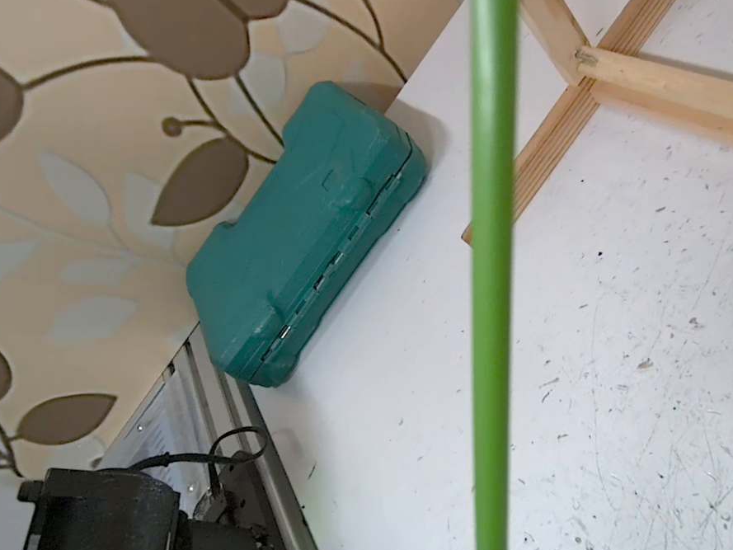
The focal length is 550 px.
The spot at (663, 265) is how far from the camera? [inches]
11.1 inches.

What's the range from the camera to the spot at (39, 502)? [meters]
0.364 meters.

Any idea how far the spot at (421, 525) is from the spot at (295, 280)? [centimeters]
22.0 centimeters.

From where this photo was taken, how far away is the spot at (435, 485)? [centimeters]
33.8 centimeters.

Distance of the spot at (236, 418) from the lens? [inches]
21.6 inches.

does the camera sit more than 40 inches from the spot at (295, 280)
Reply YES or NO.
NO.

